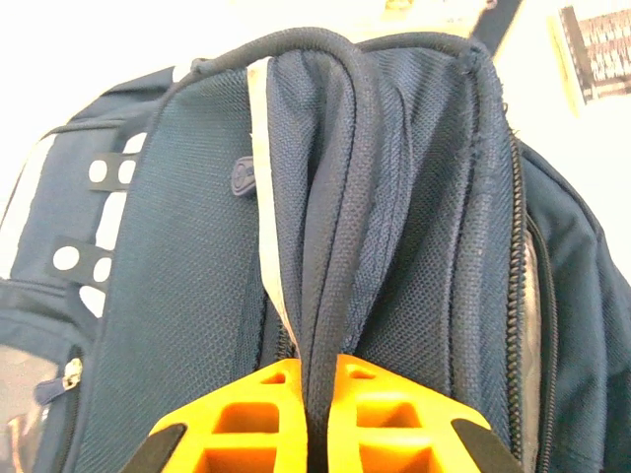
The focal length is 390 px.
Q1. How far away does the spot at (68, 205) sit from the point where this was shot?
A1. Around 10.4 in.

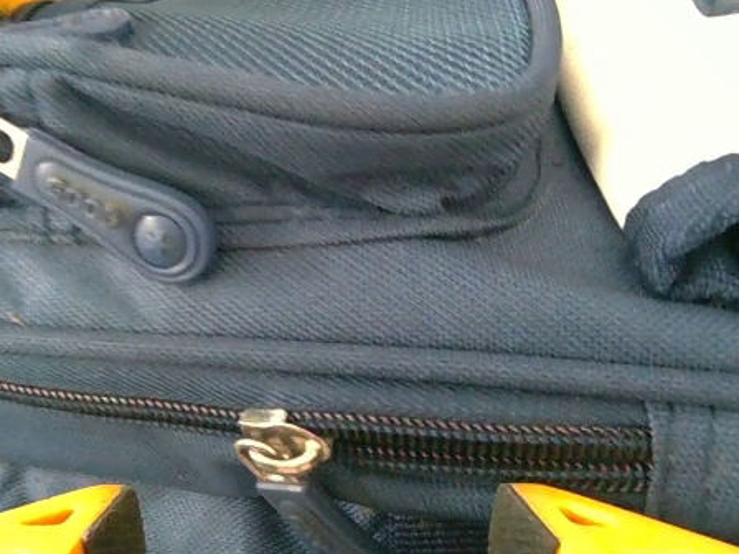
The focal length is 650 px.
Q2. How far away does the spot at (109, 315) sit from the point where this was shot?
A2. Around 4.1 in.

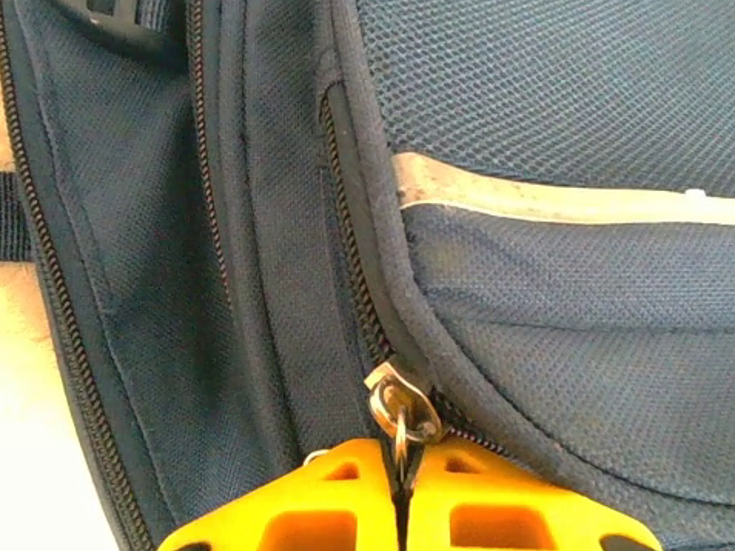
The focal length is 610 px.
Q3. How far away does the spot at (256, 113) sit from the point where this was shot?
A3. Around 4.6 in.

